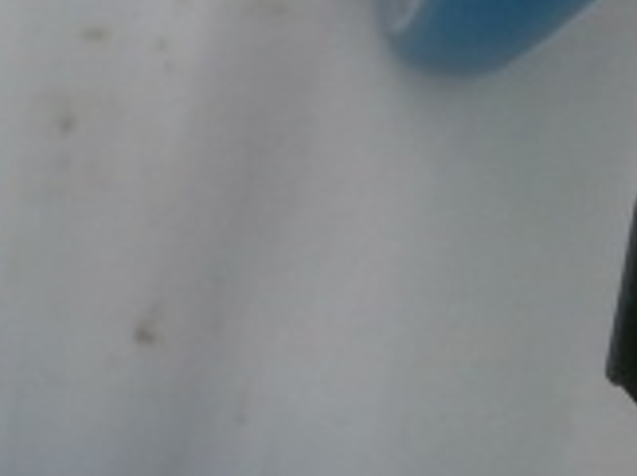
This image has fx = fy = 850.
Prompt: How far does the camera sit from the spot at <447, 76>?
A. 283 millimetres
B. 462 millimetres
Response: A. 283 millimetres

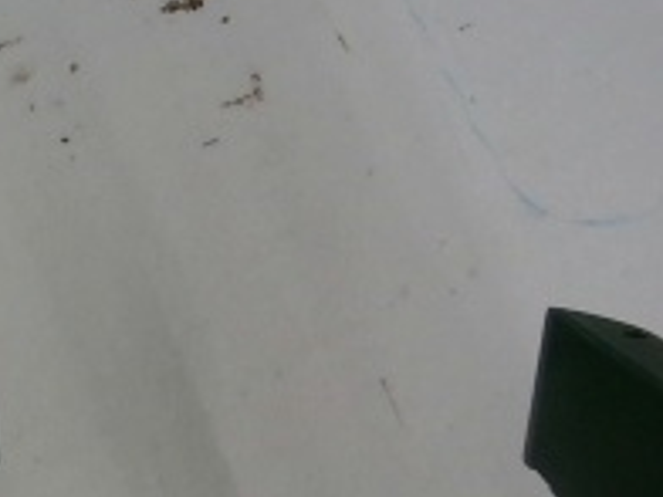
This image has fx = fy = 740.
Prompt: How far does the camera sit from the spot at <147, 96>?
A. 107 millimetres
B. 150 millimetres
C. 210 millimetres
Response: C. 210 millimetres

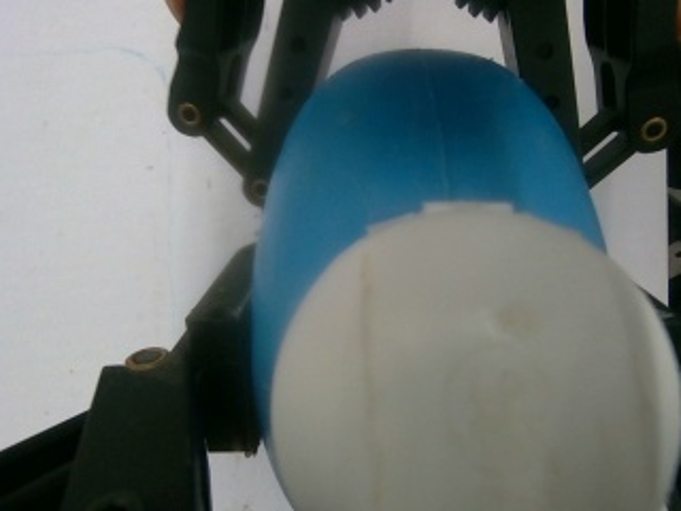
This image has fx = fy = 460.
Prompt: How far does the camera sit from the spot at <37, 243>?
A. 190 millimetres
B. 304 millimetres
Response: B. 304 millimetres

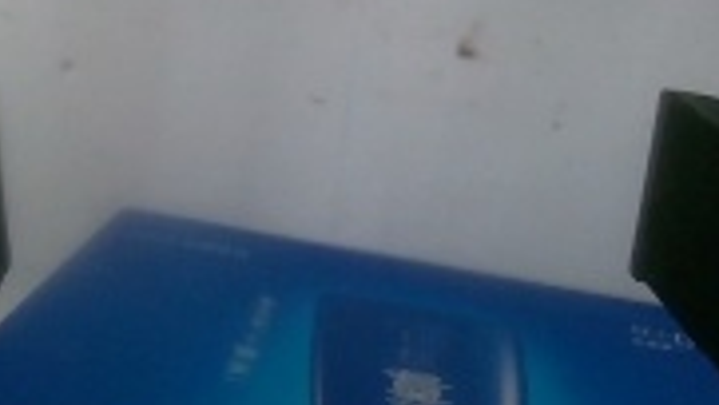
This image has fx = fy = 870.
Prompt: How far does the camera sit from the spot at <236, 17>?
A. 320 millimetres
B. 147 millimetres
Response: A. 320 millimetres

